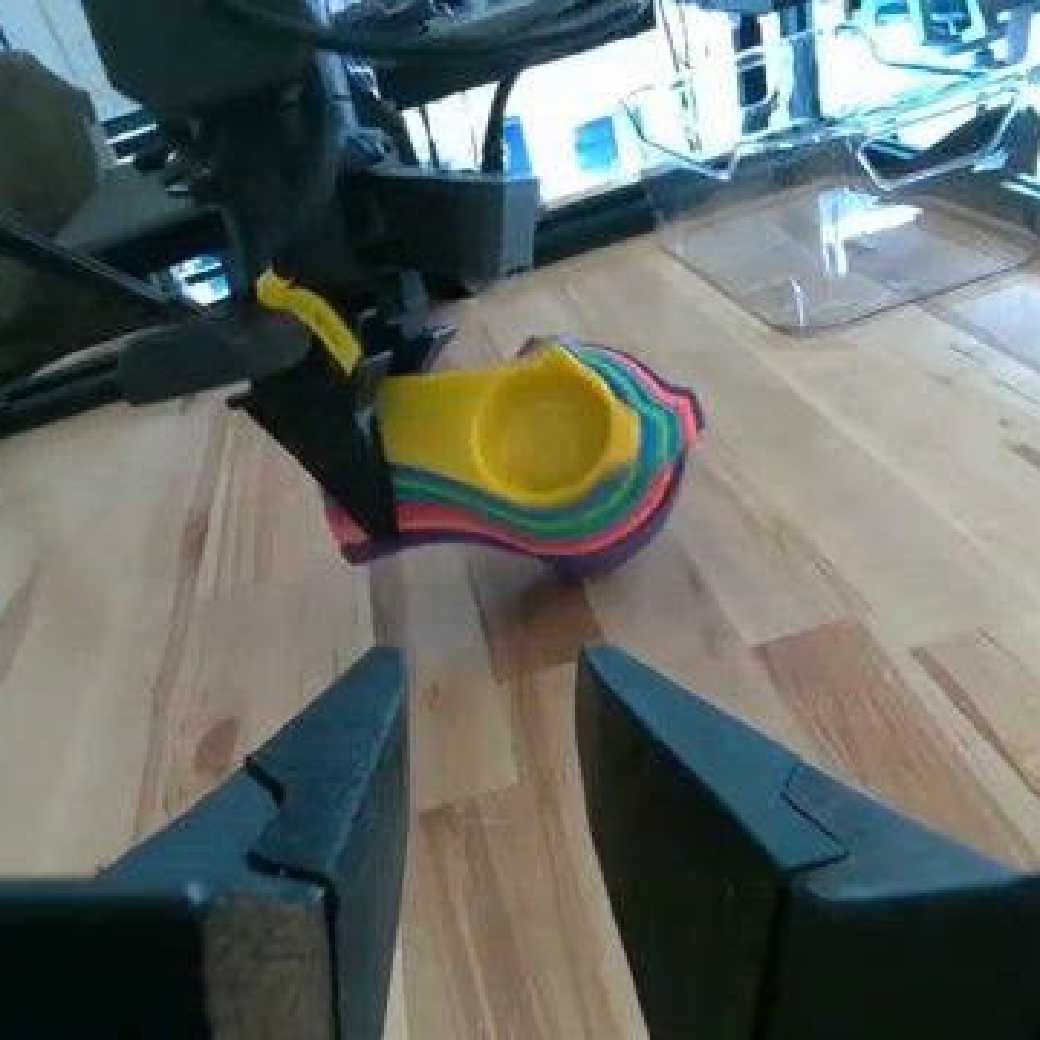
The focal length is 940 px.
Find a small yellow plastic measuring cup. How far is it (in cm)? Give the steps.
Position in the image: (521, 429)
Edge pixels: (391, 458), (630, 412)
Size in the image = sqrt((630 - 391)^2 + (458 - 412)^2) = 243 px
Physical size: about 8.7 cm
Distance from the camera = focal length * physical size / size in the image = 940 * 8.7 / 243 = 33.7 cm
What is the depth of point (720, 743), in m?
0.079
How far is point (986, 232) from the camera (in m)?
0.491
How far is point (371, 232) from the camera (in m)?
0.324
